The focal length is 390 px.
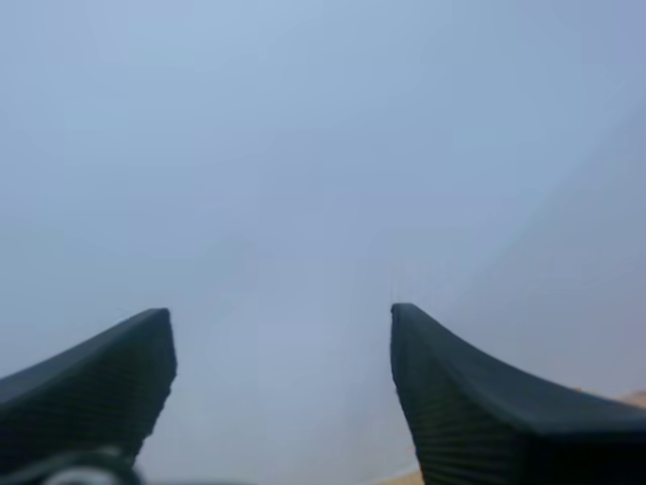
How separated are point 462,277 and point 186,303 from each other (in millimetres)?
212

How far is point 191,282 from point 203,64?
0.462ft

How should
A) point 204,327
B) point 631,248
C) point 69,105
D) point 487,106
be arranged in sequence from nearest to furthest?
point 69,105
point 487,106
point 204,327
point 631,248

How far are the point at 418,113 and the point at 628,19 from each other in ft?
0.46

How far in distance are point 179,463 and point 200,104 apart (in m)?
0.32

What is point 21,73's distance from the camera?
19.6 cm

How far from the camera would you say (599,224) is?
12.43 inches

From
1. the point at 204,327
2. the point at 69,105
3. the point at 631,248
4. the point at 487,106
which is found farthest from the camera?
the point at 631,248

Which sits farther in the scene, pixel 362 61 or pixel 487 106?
pixel 487 106

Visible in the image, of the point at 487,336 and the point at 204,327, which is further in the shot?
the point at 487,336

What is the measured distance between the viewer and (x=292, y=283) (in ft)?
0.94

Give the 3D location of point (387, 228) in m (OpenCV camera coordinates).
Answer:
(0.040, -0.009, 0.279)

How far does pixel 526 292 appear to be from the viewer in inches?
13.20

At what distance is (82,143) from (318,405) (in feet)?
0.90

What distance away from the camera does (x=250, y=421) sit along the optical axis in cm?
34.6

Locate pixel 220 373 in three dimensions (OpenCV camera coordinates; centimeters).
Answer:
(-8.8, 10.6, 31.4)

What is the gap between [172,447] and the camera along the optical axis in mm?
344

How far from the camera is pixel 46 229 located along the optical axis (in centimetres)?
23.7

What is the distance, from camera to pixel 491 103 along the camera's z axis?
0.814 ft

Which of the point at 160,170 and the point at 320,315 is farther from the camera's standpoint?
the point at 320,315

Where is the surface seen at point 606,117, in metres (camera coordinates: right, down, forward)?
(0.191, -0.086, 0.269)

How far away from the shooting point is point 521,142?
0.872ft

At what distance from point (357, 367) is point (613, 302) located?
24.7 centimetres
